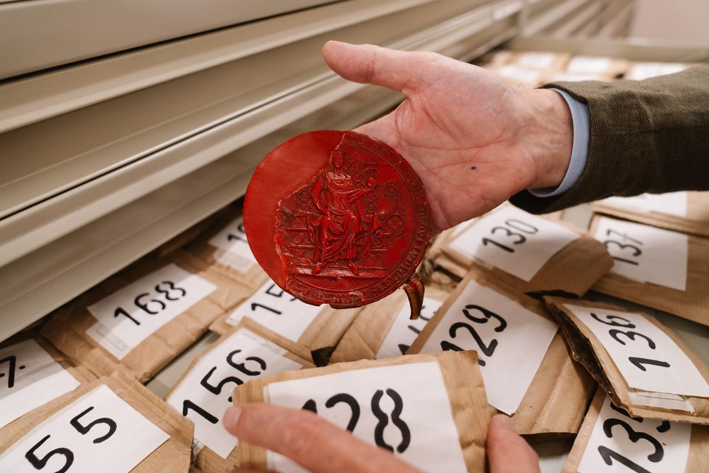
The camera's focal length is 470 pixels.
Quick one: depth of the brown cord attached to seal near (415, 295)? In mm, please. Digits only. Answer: 280
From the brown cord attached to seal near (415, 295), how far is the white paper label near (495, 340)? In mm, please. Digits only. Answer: 66
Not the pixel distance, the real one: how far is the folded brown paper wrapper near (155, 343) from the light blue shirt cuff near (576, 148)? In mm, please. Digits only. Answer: 323
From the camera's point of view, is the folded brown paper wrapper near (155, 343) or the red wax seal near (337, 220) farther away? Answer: folded brown paper wrapper
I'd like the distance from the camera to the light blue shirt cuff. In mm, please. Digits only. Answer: 322
